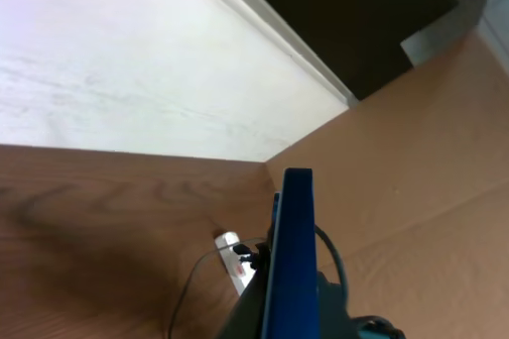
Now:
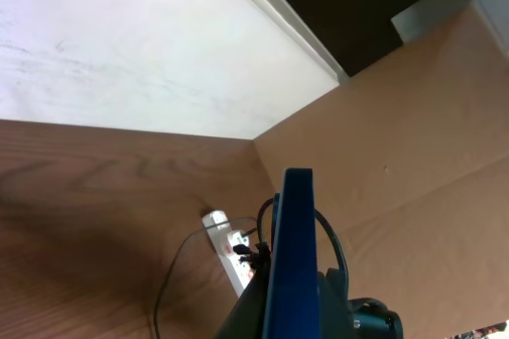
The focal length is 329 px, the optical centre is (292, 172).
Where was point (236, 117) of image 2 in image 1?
[249, 141]
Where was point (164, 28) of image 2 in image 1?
[183, 61]
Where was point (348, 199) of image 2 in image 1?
[359, 220]
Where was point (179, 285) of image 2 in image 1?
[193, 304]
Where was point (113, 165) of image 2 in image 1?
[132, 188]
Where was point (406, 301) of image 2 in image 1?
[421, 324]
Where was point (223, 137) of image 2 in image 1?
[236, 160]
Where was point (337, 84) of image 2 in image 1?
[346, 107]
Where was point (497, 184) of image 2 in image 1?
out of view
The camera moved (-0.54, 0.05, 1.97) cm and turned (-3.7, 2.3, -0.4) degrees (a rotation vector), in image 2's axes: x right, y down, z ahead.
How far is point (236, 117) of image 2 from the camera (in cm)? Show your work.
Same point in image 1: (249, 141)
Lens distortion: small
Without the rotation = (249, 141) rotated by (3.7, -2.3, 0.4) degrees = (235, 119)
Disparity in y = 119 - 117 = 2 px, too small to triangulate
Estimated depth ≈ 86.6 cm
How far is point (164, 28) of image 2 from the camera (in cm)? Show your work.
Same point in image 1: (183, 61)
Lens distortion: small
Without the rotation = (183, 61) rotated by (3.7, -2.3, 0.4) degrees = (166, 34)
Disparity in y = 34 - 28 = 6 px, too small to triangulate
Estimated depth ≈ 42.6 cm
